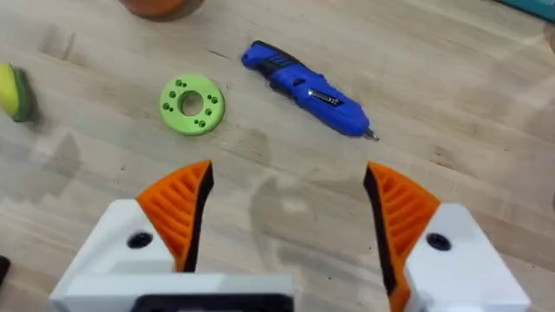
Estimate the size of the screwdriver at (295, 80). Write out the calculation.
Actual span ~ 22.0 cm
Opposite edges: (247, 48), (374, 133)
Span in pixels = sqrt((374 - 247)**2 + (133 - 48)**2) = 153 px
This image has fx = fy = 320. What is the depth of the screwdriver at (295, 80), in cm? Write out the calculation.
Distance = focal length * actual span / span in pixels = 320 * 22.0 / 153 = 46.0 cm
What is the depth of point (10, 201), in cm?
45.0
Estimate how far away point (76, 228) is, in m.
0.45
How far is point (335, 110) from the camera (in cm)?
42.7
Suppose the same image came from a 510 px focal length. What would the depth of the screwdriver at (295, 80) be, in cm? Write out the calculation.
Distance = focal length * actual span / span in pixels = 510 * 22.0 / 153 = 73.3 cm
